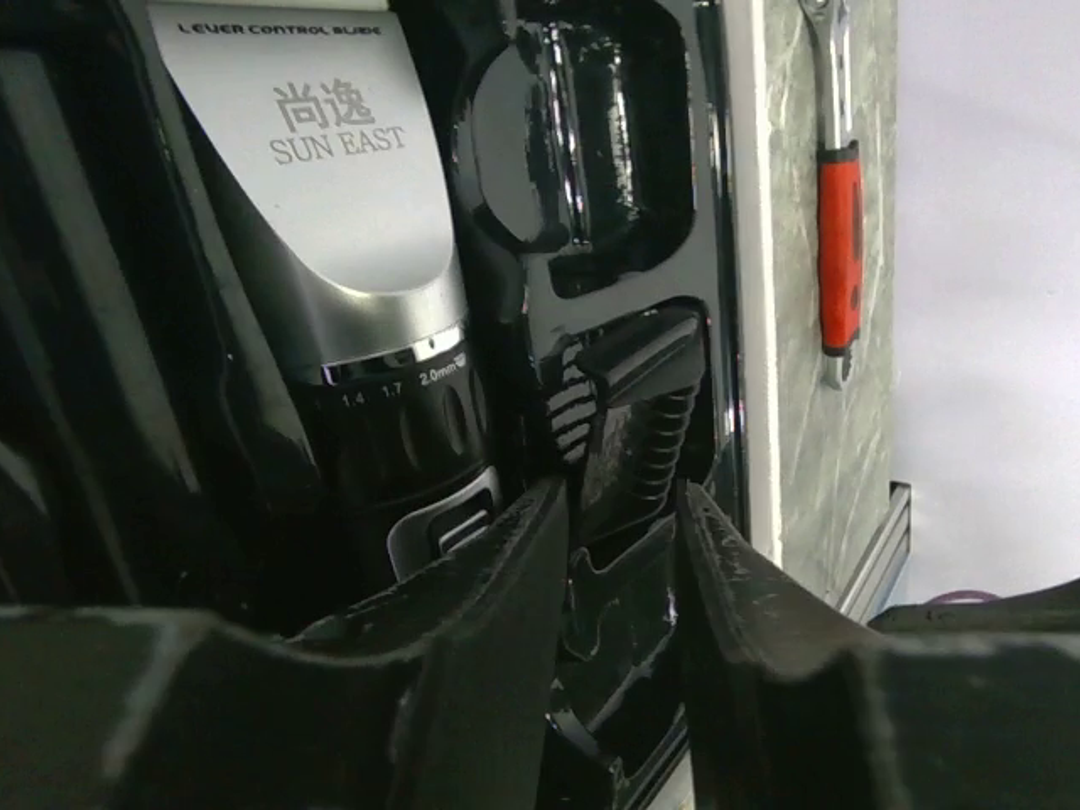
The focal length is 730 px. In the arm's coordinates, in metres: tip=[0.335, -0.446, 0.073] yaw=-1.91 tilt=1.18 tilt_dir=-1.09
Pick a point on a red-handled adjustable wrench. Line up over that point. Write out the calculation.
Red-handled adjustable wrench: at (827, 43)
Going straight down, the gripper lands at: (593, 490)
Gap right in the picture ≈ 0.224 m
Gap up in the picture ≈ 0.156 m
Picture right, in the arm's axes = (cos(yaw), sin(yaw)) = (cos(-1.91), sin(-1.91)) = (-0.333, -0.943)
Picture up, in the arm's axes = (-sin(yaw), cos(yaw)) = (0.943, -0.333)
Move = gap right × picture right + gap up × picture up = 0.224 × (-0.333, -0.943) + 0.156 × (0.943, -0.333) = (0.073, -0.263) m
Target = tip + move = (0.335, -0.446) + (0.073, -0.263) = (0.408, -0.709) m
Distance to move = √(0.073² + (-0.263)²) = 0.273 m
Lined up before the move (within 0.02 m)? 0.273 ≥ 0.02, so no
